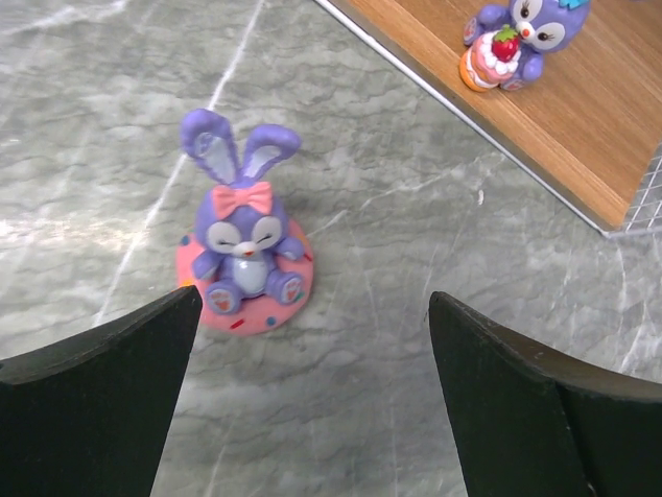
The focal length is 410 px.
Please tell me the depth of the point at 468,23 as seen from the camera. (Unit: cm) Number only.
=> 22.5
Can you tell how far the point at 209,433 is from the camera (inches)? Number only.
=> 7.5
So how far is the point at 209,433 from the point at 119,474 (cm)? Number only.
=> 10.1
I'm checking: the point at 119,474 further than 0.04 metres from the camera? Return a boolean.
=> True
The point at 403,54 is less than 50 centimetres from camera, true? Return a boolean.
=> True
